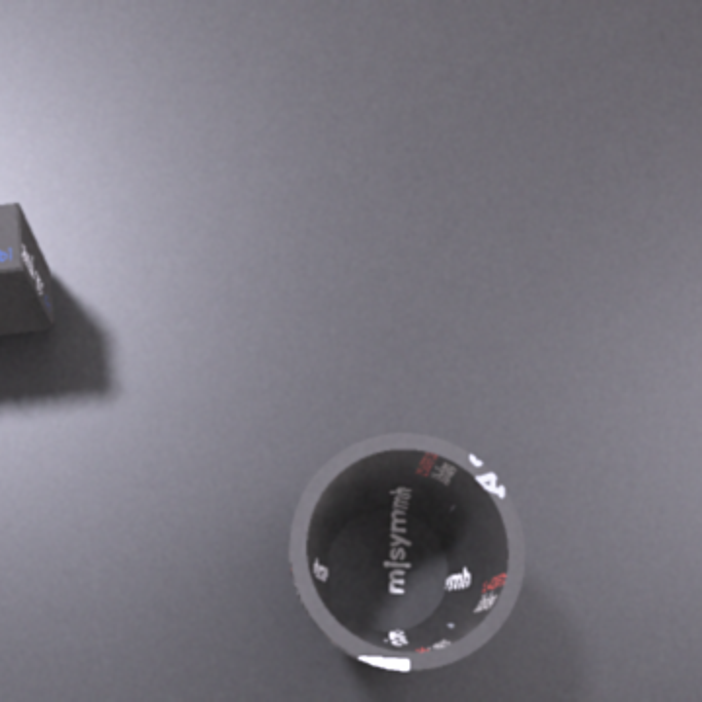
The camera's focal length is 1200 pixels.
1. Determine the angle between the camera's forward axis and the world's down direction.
approx. 17°
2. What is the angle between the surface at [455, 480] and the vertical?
approx. 4°
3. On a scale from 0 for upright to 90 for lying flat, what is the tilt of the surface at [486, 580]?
approx. 7°
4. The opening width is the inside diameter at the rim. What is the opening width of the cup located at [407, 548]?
approx. 5.1 centimetres
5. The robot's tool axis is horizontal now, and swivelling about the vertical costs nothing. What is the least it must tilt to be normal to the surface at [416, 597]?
approx. 90°
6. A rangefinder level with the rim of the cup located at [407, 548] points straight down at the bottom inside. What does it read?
approx. 4.8 centimetres
